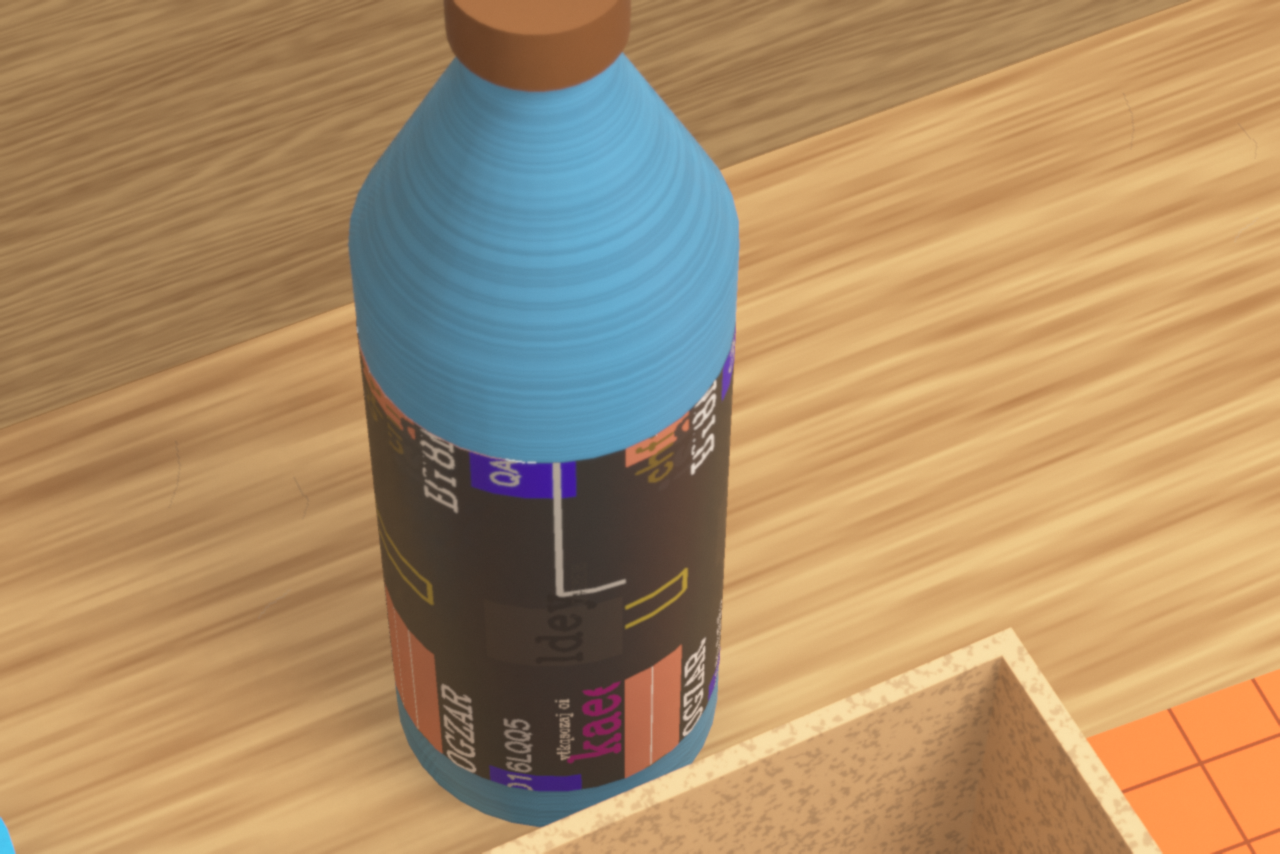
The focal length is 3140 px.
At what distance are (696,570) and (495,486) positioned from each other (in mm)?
60

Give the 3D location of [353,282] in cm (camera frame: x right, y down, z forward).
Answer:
(-5.0, -2.5, 54.5)

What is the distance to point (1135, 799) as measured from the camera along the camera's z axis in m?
0.652

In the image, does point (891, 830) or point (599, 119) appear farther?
point (891, 830)

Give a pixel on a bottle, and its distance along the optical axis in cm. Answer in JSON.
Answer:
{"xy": [548, 412], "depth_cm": 53.3}

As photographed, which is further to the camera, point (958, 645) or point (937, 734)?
point (958, 645)

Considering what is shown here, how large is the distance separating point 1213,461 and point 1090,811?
0.201 meters

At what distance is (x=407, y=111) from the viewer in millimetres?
1923

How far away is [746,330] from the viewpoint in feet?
2.383

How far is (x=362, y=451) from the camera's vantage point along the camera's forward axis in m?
0.705

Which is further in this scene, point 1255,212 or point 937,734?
point 1255,212

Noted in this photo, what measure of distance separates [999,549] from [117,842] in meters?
0.201

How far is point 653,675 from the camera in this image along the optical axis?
61.2cm

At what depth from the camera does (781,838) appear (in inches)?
21.45

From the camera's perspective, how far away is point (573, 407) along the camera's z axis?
20.98 inches

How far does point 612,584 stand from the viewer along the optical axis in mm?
579

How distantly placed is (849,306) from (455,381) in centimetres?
21.6

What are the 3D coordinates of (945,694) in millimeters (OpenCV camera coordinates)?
(52, 45, 532)
